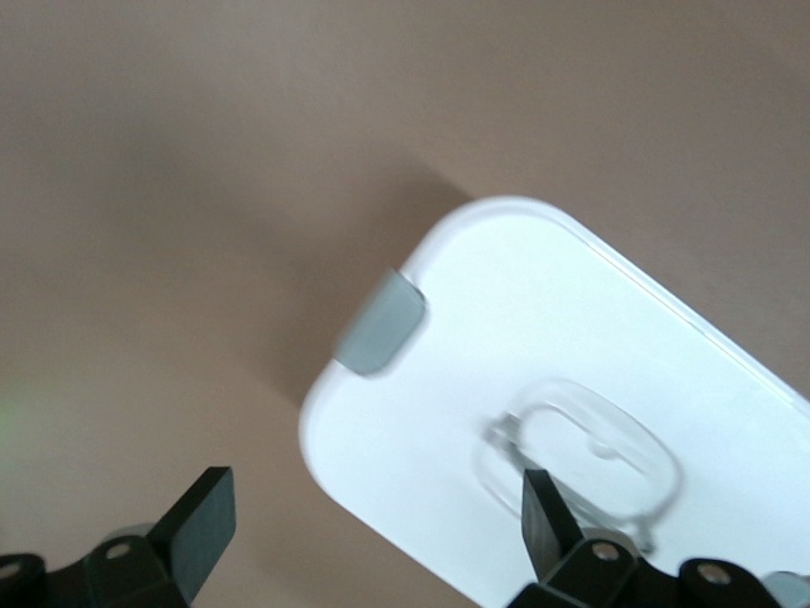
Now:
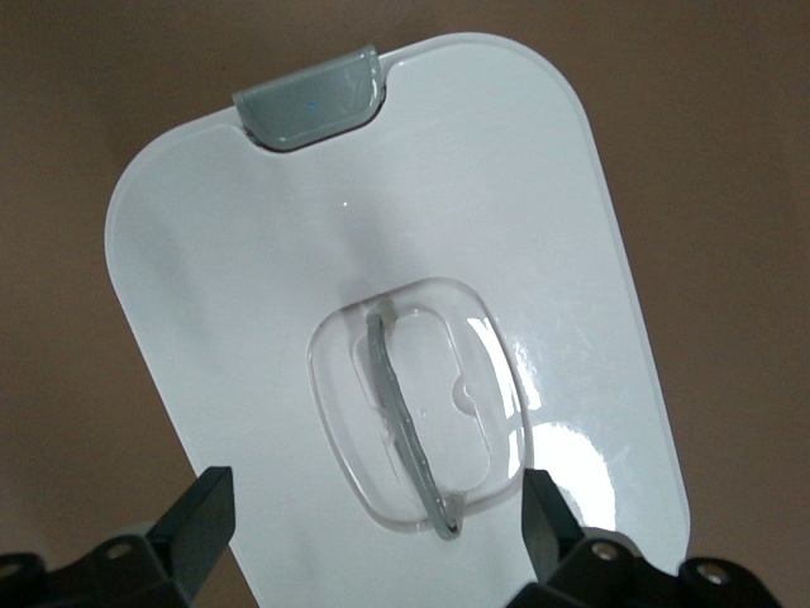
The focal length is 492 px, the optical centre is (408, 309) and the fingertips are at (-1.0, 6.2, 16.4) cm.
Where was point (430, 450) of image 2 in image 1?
[599, 497]
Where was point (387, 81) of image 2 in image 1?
[422, 288]
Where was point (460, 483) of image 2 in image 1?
[635, 507]
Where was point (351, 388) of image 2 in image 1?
[518, 483]
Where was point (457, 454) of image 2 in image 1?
[622, 489]
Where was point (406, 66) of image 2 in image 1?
[429, 271]
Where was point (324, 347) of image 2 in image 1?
[486, 466]
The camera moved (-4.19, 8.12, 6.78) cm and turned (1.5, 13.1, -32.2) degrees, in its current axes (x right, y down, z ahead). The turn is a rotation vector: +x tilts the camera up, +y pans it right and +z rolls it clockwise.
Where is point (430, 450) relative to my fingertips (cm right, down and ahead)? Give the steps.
Match in image 1: (599, 497)
Lens distortion: small
Corrected for the turn = (599, 497) rotated by (-1.5, -13.1, 32.2) degrees = (358, 546)
Parallax in y = 546 − 450 = 96 px
Pixels from centre = 546 − 309 = 237 px
Depth = (focal length × move down − pixels from centre × move ahead) / parallax = (492 × 8.12 − 237 × 6.78) / 96 = (3995.04 − 1606.86) / 96 = 2388.18 / 96 = 24.9 cm
Right of the camera = (x − centre x) × depth / focal length = (430 − 408) × 24.9 / 492 = 1.1 cm
Down from the camera = (y − centre y) × depth / focal length = (450 − 309) × 24.9 / 492 = 7.1 cm
From the fingertips = (right, down, depth) − fingertips = (1.1, 7.1, 24.9) − (-1.0, 6.2, 16.4) = (2.1, 0.9, 8.5) cm
Is that point where the fingertips would close? no
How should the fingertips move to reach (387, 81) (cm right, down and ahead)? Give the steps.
Match in image 1: (422, 288)
Lens distortion: small
Corrected for the turn = (422, 288) rotated by (-1.5, -13.1, 32.2) degrees = (320, 280)
Parallax in y = 280 − 81 = 199 px
Pixels from centre = 280 − 309 = -29 px
Depth = (focal length × move down − pixels from centre × move ahead) / parallax = (492 × 8.12 − (-29) × 6.78) / 199 = (3995.04 − (-196.62)) / 199 = 4191.66 / 199 = 21.1 cm
Right of the camera = (x − centre x) × depth / focal length = (387 − 408) × 21.1 / 492 = -0.9 cm
Down from the camera = (y − centre y) × depth / focal length = (81 − 309) × 21.1 / 492 = -9.8 cm
From the fingertips = (right, down, depth) − fingertips = (-0.9, -9.8, 21.1) − (-1.0, 6.2, 16.4) = (0.1, -16.0, 4.7) cm
Is that point where the fingertips would close? no
